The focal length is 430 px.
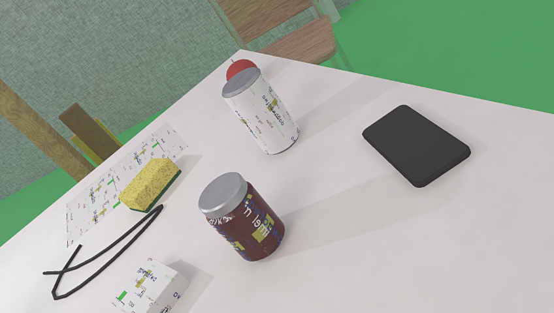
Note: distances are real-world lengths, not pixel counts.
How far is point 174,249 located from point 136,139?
0.517m

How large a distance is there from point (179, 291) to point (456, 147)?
1.194ft

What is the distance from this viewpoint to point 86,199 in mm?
943

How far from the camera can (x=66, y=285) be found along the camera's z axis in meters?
0.708

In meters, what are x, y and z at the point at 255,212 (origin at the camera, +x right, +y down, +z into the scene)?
(-0.023, 0.062, 0.469)

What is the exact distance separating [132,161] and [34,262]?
0.276 meters

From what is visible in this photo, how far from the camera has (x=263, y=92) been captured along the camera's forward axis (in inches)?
23.60

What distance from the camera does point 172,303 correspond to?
0.524 meters

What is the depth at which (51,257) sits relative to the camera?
2.690 ft

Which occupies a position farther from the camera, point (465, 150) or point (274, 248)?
point (274, 248)

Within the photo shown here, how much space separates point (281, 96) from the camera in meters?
0.795

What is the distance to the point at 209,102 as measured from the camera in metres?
0.973

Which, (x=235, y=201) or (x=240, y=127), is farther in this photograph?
(x=240, y=127)

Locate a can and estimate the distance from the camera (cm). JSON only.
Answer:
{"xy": [260, 111], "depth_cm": 60.5}

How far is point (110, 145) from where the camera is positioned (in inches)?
103.09

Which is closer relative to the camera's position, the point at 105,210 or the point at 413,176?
the point at 413,176

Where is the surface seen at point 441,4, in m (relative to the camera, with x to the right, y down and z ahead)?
(0.919, -0.850, 2.412)

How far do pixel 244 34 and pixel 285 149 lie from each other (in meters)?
1.460

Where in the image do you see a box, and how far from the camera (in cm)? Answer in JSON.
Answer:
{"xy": [151, 289], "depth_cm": 52.8}
